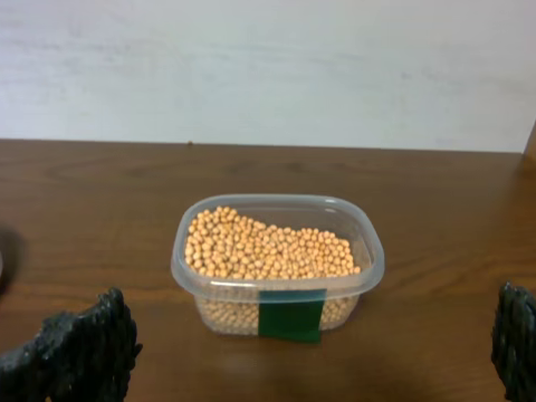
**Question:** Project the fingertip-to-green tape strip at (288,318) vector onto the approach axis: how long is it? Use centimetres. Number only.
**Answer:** 13.4

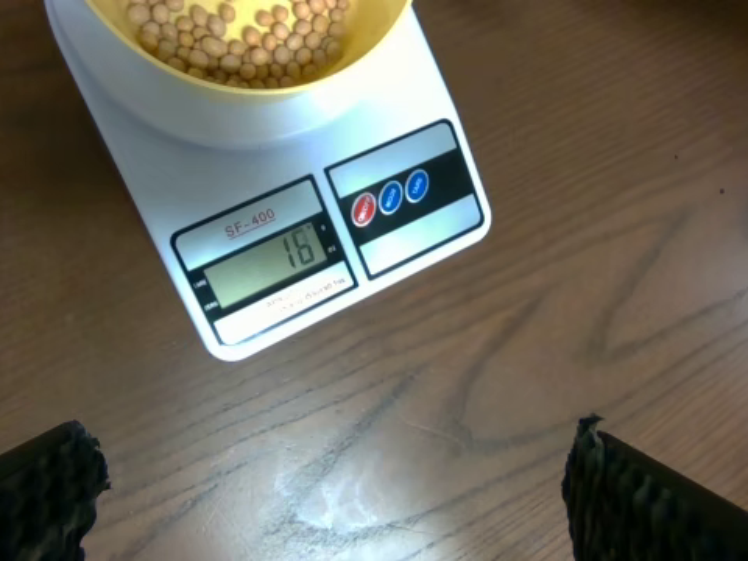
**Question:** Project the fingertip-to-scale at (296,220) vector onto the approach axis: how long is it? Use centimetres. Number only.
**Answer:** 14.2

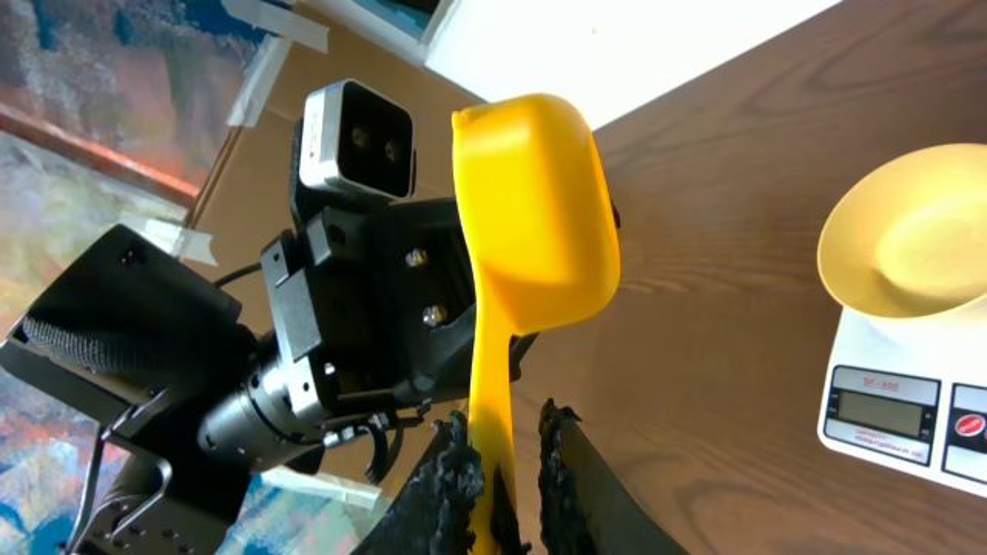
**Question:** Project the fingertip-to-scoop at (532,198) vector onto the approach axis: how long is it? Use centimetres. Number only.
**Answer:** 2.8

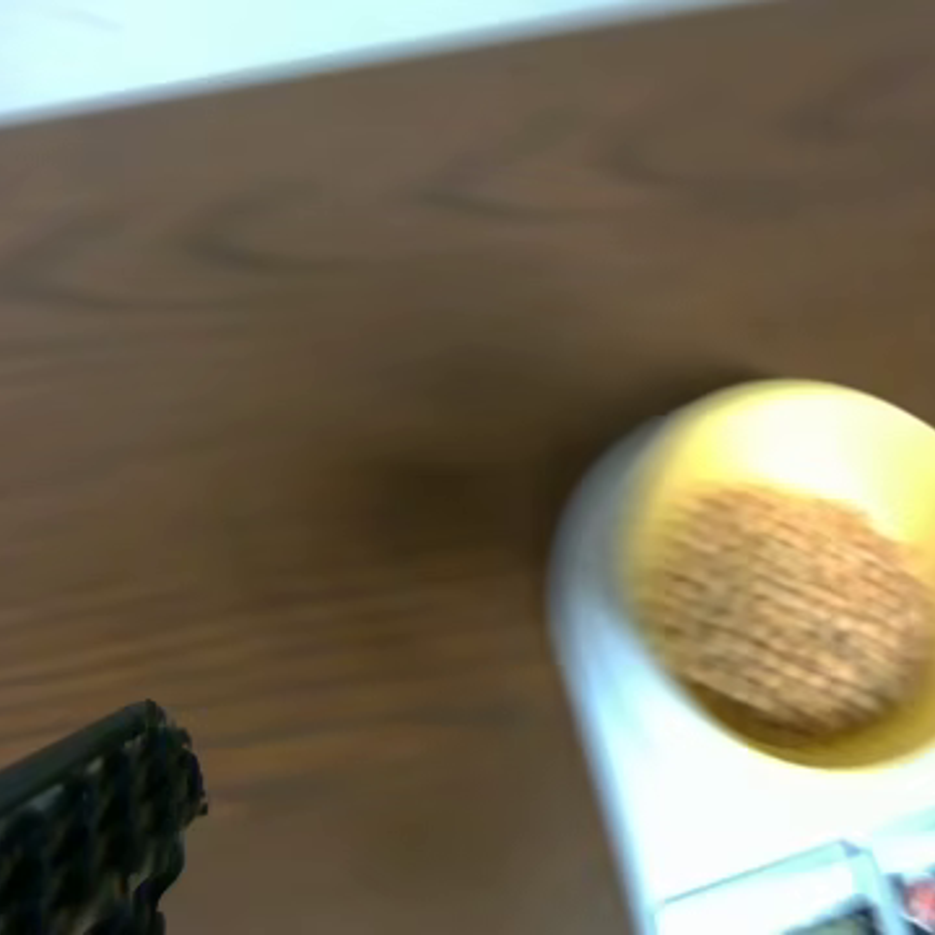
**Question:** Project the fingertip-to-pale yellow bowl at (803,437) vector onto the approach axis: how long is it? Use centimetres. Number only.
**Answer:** 18.4

